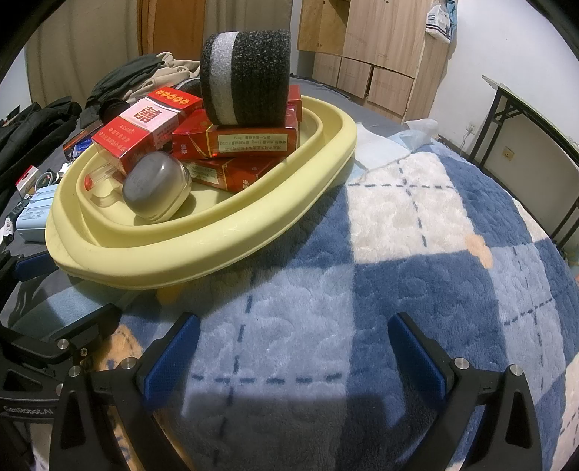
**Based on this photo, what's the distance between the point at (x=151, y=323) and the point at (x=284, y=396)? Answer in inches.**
4.0

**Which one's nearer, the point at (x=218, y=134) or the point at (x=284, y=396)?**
point at (x=284, y=396)

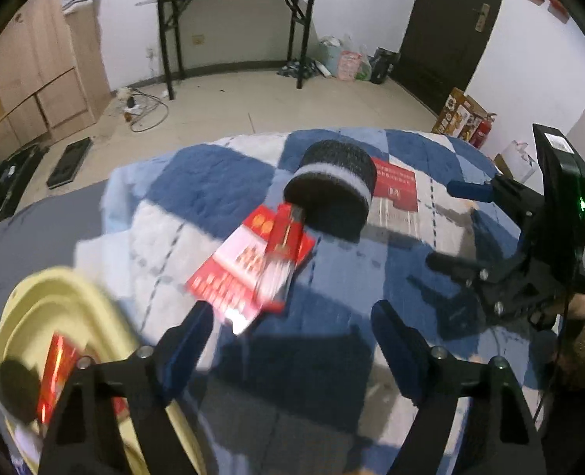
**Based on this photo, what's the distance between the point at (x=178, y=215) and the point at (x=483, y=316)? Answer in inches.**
12.9

